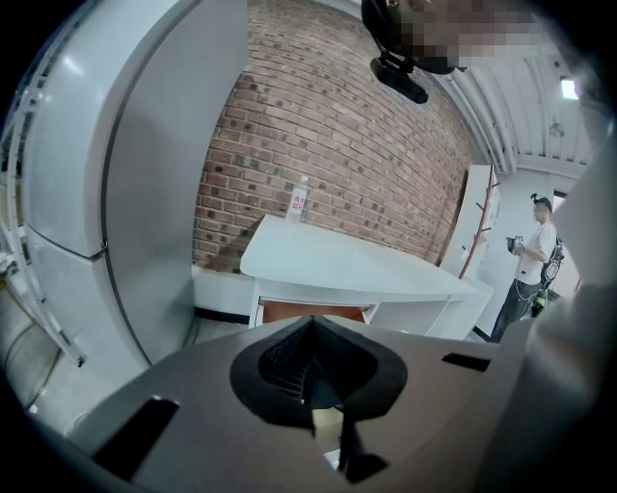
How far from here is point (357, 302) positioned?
0.339m

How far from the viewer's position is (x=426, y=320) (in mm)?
582

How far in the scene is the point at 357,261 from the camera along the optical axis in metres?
0.405

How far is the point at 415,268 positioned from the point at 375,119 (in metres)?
0.888

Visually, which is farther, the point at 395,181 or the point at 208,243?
the point at 395,181

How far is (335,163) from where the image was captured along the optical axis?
723 mm

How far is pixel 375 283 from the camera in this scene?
280mm

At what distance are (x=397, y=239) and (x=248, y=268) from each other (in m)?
1.131

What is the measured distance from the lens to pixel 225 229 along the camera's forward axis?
2.286 feet

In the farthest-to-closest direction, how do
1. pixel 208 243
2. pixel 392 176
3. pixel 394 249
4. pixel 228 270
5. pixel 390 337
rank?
pixel 394 249 → pixel 392 176 → pixel 228 270 → pixel 208 243 → pixel 390 337

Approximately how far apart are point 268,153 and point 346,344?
31.04 inches

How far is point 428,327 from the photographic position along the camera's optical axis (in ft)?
2.027

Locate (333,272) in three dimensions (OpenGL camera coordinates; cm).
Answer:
(4.5, -4.9, -26.9)

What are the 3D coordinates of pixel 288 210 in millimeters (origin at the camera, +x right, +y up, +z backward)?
(-93, 168, -654)

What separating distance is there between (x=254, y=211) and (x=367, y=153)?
0.729 m

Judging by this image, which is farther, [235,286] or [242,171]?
[235,286]

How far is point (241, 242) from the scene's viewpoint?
742 millimetres

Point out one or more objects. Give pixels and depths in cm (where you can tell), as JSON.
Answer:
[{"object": "person", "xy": [530, 259]}, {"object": "water bottle", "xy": [298, 201]}, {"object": "table", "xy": [338, 266], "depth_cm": 31.6}]
